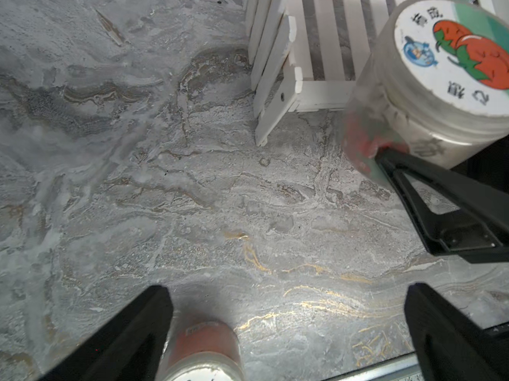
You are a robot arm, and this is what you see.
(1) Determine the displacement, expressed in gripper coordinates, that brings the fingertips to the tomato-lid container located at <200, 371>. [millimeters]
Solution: left: 69mm / down: 146mm / forward: 47mm
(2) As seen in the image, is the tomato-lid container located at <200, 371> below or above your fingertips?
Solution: below
